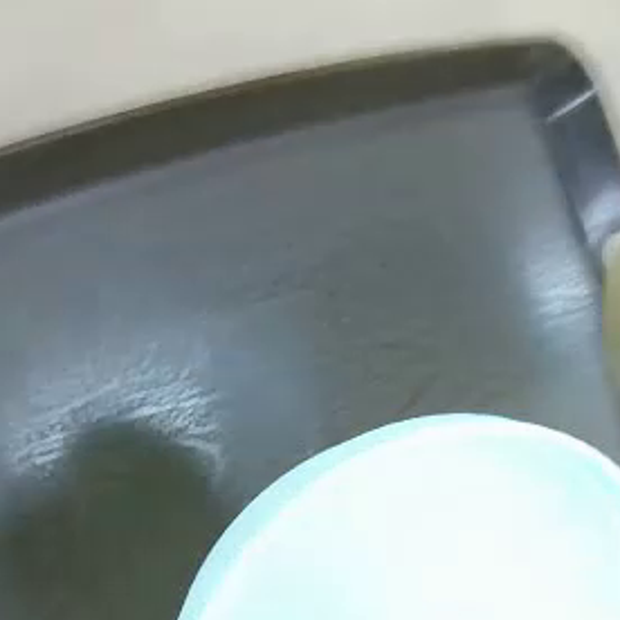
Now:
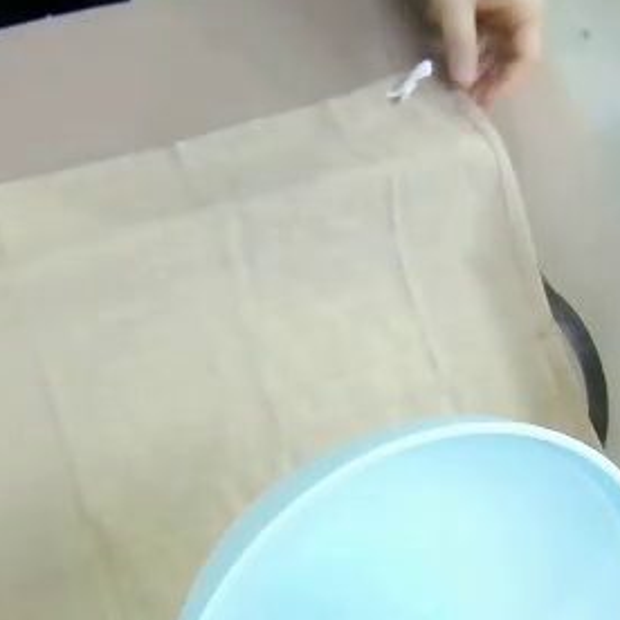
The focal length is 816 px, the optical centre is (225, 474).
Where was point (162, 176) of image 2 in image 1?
[165, 46]
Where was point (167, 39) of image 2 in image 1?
out of view
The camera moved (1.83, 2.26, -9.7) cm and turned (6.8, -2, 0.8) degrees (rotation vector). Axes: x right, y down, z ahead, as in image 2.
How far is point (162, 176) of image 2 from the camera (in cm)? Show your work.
Same point in image 1: (165, 46)
Lens distortion: too large to triangulate
Depth ≈ 42.6 cm
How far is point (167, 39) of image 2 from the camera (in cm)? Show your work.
Same point in image 1: out of view, so can't triangulate
Depth ≈ 43.1 cm
